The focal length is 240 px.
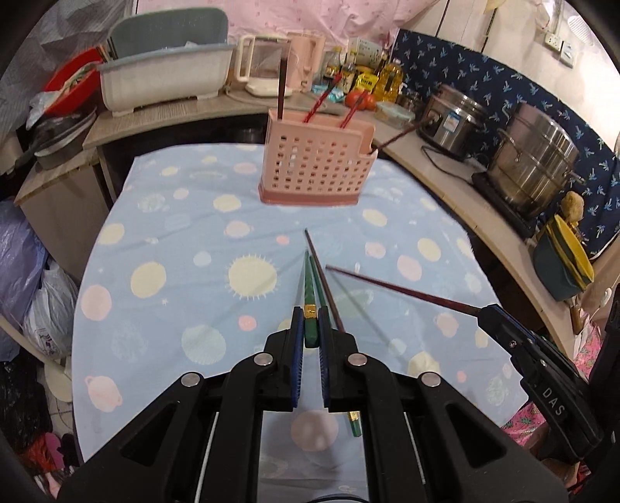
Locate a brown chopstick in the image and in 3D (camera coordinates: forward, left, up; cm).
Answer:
[322, 279], at (31.1, -1.5, -3.7)

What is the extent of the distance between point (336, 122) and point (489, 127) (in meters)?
0.932

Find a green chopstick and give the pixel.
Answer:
(310,298)

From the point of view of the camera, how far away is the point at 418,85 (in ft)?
3.173

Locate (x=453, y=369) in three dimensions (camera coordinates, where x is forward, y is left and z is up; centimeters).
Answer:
(25.7, -19.9, -16.4)

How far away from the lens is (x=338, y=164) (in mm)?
366

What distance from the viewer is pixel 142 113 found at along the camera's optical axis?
0.451 meters

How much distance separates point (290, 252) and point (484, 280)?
402mm

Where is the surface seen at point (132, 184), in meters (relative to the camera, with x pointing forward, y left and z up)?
(0.358, 0.349, 0.131)

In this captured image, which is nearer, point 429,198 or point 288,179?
point 288,179

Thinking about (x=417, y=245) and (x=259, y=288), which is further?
(x=417, y=245)

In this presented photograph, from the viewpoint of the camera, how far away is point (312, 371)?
0.232 meters

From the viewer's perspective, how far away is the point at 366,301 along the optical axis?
30.7cm

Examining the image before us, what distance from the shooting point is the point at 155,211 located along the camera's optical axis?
0.325 m

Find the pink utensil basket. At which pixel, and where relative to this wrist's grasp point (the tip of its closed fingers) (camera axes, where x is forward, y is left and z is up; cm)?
(316, 170), offset (23.4, -0.9, 16.3)

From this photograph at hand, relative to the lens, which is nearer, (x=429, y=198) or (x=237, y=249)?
(x=237, y=249)

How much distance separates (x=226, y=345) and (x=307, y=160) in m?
0.280

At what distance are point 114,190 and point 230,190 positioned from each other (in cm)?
46.6

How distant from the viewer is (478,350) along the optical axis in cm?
28.5

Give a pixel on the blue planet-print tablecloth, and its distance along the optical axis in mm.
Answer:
(163,248), 287 mm

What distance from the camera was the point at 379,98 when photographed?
884 mm
